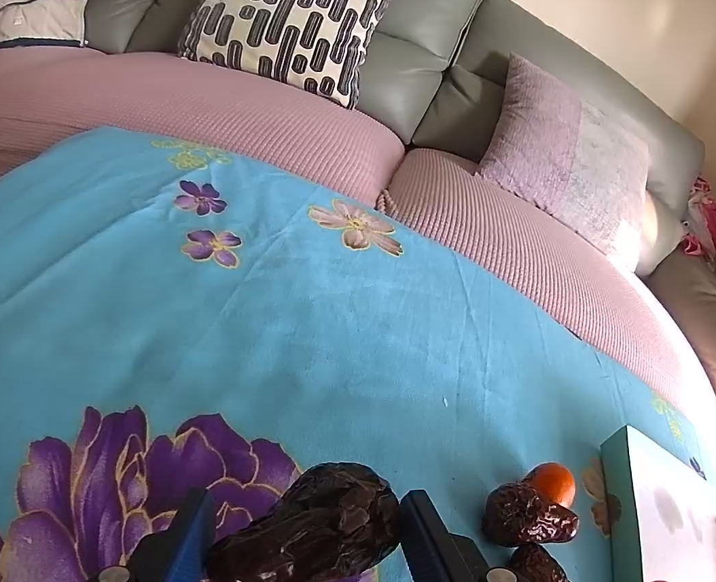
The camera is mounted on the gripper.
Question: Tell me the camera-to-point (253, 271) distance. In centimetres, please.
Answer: 26.7 cm.

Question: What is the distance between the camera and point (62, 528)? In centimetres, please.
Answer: 10.5 cm.

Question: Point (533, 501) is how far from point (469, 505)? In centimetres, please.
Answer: 3.6 cm.

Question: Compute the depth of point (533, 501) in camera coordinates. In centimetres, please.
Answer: 18.0 cm.

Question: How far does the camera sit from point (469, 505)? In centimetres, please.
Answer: 19.7 cm.

